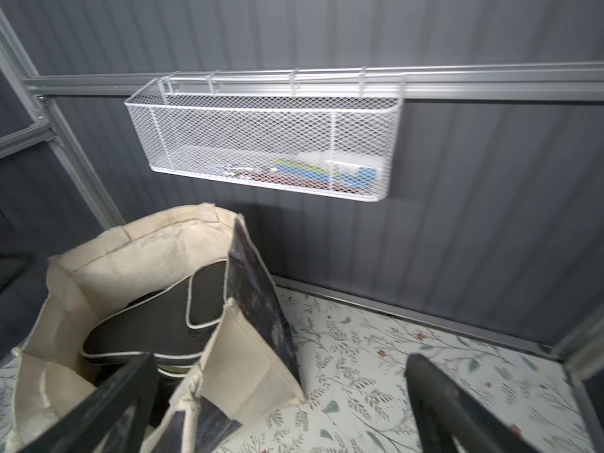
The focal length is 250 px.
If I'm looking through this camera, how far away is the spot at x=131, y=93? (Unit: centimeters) 48.4 centimetres.
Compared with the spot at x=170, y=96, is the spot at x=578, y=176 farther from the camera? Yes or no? No.
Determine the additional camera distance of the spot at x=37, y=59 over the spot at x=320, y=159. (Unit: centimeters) 20.2 centimetres.
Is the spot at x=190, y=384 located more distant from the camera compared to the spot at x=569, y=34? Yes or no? No.
